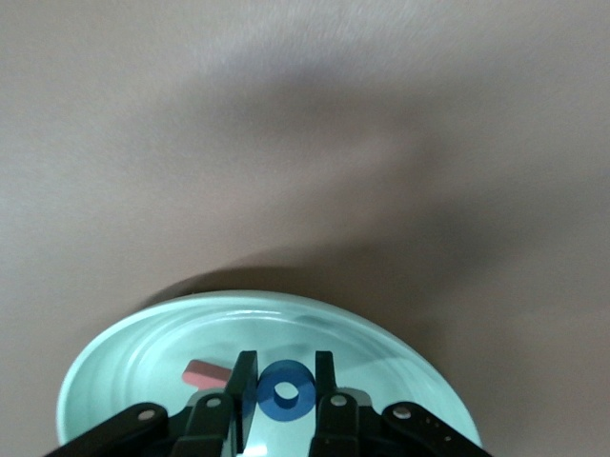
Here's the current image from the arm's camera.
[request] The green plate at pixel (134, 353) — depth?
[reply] 17.4 cm
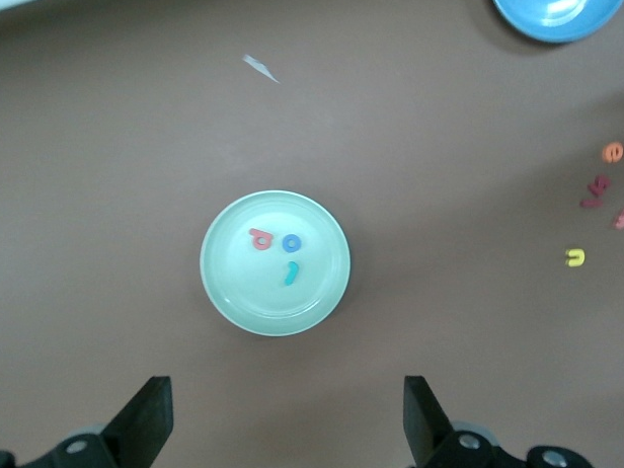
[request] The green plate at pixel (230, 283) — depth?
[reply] 53.5 cm
